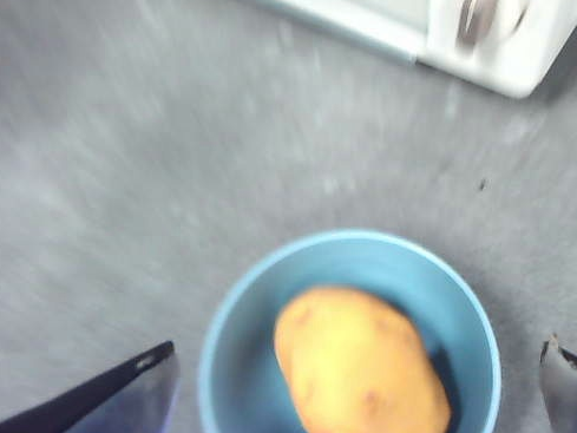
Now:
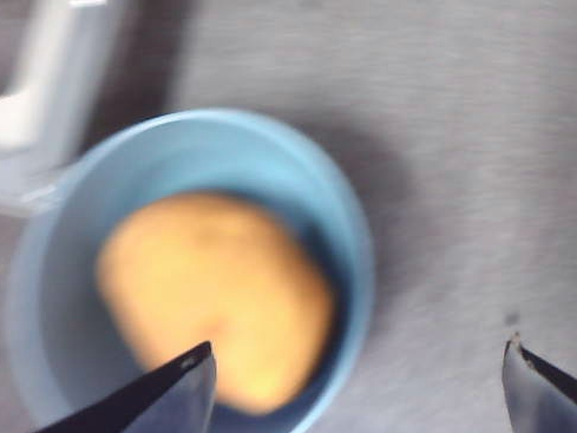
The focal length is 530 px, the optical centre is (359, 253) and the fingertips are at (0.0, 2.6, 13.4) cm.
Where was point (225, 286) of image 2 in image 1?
[381, 366]
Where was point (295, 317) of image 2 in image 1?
[431, 411]
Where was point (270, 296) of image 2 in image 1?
[418, 386]
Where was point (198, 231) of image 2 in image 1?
[368, 317]
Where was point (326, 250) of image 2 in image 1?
[448, 371]
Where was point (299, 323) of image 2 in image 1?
[433, 417]
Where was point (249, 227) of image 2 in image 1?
[404, 327]
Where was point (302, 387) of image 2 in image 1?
out of view
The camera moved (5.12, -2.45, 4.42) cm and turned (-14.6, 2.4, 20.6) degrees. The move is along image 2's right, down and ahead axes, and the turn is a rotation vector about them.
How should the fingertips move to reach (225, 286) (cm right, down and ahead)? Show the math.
In image 1: (381, 366)
Lens distortion: small
With the camera's turn undone = (381, 366) rotated by (14.6, -2.4, -20.6) degrees = (373, 221)
Shift in x = 373 − 225 = 148 px
Pixels from centre = 373 − 359 = 14 px
Depth = (focal length × move right − pixels from centre × move ahead) / shift = (530 × 5.12 − 14 × 4.42) / 148 = (2713.6 − 61.88) / 148 = 2651.72 / 148 = 17.9 cm
Right of the camera = (x − centre x) × depth / focal length = (225 − 359) × 17.9 / 530 = -4.5 cm
Down from the camera = (y − centre y) × depth / focal length = (286 − 253) × 17.9 / 530 = 1.1 cm
From the fingertips = (right, down, depth) − fingertips = (-4.5, 1.1, 17.9) − (0.0, 2.6, 13.4) = (-4.5, -1.5, 4.5) cm
Between the fingers? no
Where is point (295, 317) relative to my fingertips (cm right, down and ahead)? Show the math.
In image 1: (431, 411)
Lens distortion: small
With the camera's turn undone = (431, 411) rotated by (14.6, -2.4, -20.6) degrees = (432, 244)
Shift in x = 432 − 295 = 137 px
Pixels from centre = 432 − 359 = 73 px
Depth = (focal length × move right − pixels from centre × move ahead) / shift = (530 × 5.12 − 73 × 4.42) / 137 = (2713.6 − 322.66) / 137 = 2390.94 / 137 = 17.5 cm
Right of the camera = (x − centre x) × depth / focal length = (295 − 359) × 17.5 / 530 = -2.1 cm
Down from the camera = (y − centre y) × depth / focal length = (317 − 253) × 17.5 / 530 = 2.1 cm
From the fingertips = (right, down, depth) − fingertips = (-2.1, 2.1, 17.5) − (0.0, 2.6, 13.4) = (-2.1, -0.5, 4.1) cm
Between the fingers? no
